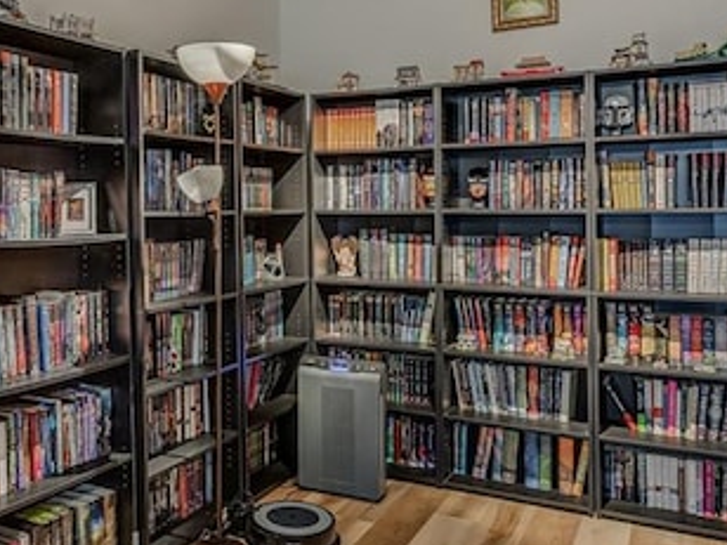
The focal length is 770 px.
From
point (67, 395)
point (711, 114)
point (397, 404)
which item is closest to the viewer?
point (67, 395)

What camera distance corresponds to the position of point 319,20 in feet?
13.4

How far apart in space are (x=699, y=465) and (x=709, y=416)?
210 mm

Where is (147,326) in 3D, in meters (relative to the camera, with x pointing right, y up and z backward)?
(-0.81, -0.20, -2.83)

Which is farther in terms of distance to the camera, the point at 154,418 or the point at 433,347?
the point at 433,347

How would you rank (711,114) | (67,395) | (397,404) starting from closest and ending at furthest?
(67,395) → (711,114) → (397,404)

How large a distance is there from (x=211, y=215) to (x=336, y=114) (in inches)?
40.0

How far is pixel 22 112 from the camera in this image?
2292 mm

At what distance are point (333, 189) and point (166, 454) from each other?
1571 millimetres

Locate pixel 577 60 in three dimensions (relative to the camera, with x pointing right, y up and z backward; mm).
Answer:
(977, 993, -3567)

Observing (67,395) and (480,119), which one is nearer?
(67,395)

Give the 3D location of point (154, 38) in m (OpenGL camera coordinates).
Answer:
(-0.91, 1.02, -3.19)

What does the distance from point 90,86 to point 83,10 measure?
41 cm

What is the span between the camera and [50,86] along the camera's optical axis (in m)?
2.41

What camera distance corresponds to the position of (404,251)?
3757mm

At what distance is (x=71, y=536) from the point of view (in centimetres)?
257

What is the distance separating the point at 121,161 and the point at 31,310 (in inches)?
23.9

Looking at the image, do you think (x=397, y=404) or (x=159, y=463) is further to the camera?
(x=397, y=404)

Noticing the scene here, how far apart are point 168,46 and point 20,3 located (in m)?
0.85

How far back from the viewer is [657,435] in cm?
338

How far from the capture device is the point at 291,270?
3.89 m

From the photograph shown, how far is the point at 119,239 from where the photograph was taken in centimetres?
262

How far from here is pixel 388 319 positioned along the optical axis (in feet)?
12.5
